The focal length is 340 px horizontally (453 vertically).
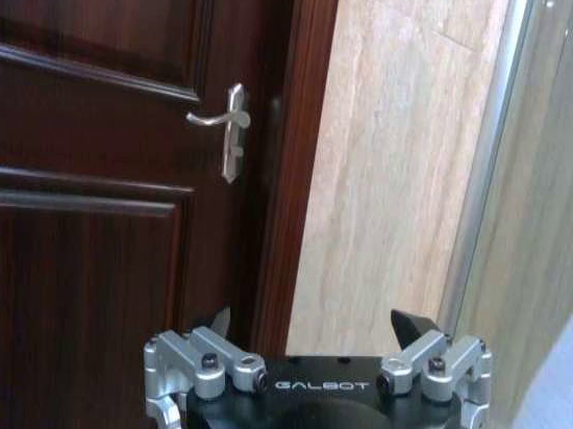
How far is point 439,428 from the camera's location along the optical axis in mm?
114

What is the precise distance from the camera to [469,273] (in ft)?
2.952

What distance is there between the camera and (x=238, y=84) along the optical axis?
2.206ft

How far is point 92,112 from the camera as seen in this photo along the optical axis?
58.3 centimetres

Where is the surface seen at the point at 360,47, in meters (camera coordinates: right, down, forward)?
(0.149, -0.249, 0.663)

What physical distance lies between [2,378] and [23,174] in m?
0.284

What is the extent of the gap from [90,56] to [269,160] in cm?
33.3

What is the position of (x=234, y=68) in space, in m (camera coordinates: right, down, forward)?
(-0.101, -0.217, 0.666)

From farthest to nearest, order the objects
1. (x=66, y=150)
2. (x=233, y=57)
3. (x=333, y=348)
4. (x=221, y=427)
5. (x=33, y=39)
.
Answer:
(x=333, y=348), (x=233, y=57), (x=66, y=150), (x=33, y=39), (x=221, y=427)

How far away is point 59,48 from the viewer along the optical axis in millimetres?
548

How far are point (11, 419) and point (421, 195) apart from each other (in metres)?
0.910

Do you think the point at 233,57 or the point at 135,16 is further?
the point at 233,57

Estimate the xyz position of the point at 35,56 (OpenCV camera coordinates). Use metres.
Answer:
(-0.395, -0.187, 0.537)

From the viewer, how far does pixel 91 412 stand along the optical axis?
0.699 m

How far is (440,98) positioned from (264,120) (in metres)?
0.420

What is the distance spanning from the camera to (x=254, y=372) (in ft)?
0.439

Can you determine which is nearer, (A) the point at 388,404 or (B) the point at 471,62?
(A) the point at 388,404

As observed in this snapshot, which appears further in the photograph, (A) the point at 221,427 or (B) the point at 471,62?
(B) the point at 471,62

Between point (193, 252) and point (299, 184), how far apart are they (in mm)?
251

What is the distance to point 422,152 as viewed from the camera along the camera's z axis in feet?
2.583

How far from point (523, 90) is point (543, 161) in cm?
14.7

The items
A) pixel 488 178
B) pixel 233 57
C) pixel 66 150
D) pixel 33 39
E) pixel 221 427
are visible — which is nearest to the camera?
pixel 221 427

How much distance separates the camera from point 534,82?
2.653 ft
